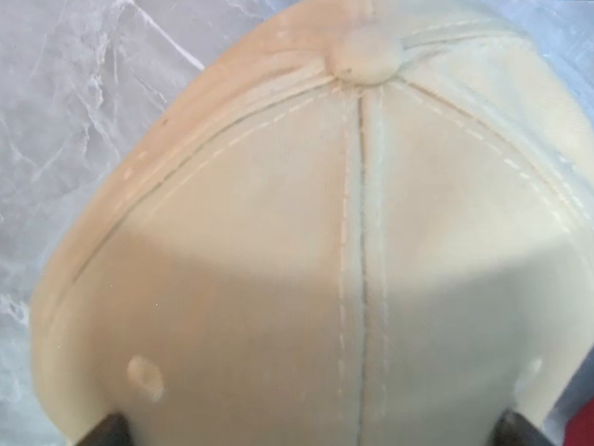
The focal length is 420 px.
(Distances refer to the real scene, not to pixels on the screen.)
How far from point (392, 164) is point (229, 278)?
1.52 inches

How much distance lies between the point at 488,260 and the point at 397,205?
0.83 inches

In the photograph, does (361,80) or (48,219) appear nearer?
(361,80)

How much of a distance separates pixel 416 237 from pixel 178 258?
0.153ft

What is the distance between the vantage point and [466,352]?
0.262ft

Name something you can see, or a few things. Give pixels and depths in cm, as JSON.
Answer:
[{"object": "crown", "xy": [352, 235], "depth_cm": 7.9}]

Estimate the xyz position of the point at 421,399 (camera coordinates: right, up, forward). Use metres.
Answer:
(0.024, -0.031, 0.079)

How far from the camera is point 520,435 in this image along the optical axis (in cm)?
8.7

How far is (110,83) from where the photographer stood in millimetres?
192

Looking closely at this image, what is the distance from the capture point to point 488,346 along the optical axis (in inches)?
3.18

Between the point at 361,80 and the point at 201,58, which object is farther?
the point at 201,58

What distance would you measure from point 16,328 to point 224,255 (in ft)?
0.437

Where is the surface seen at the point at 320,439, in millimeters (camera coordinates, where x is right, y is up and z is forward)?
(5, -37, 79)

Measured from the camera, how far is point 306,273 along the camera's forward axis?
7.9 centimetres

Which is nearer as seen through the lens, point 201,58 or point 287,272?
point 287,272

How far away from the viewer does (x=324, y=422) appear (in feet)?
0.257

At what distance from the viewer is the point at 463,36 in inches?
3.85

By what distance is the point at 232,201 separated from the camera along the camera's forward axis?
84 mm
